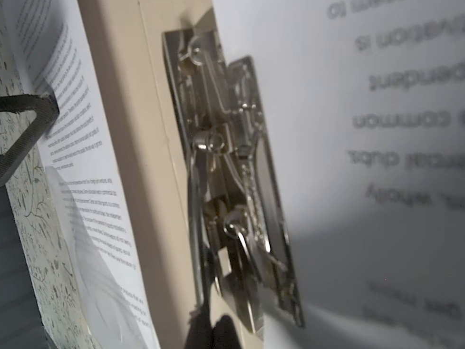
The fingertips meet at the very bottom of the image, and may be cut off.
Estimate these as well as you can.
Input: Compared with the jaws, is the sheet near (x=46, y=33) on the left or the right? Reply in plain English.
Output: In this image, the sheet near (x=46, y=33) sits on the gripper's left.
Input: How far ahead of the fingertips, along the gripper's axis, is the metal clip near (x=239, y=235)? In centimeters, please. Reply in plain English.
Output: Counting only the direction the gripper points, the metal clip is ahead of the jaw tips by 1.4 cm.
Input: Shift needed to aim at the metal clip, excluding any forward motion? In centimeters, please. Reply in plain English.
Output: The end effector points straight at the metal clip after shifting 0.8 cm to the right and 2.3 cm up.
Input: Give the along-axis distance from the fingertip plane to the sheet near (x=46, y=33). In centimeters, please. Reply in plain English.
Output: To be level with the sheet near (x=46, y=33), the gripper must still advance 16.1 cm.
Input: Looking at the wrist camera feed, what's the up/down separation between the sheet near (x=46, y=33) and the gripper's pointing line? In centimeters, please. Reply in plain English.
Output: Viewed through the wrist-mounted camera, the sheet near (x=46, y=33) is displaced vertically from the gripper's boresight by 5.8 cm up.
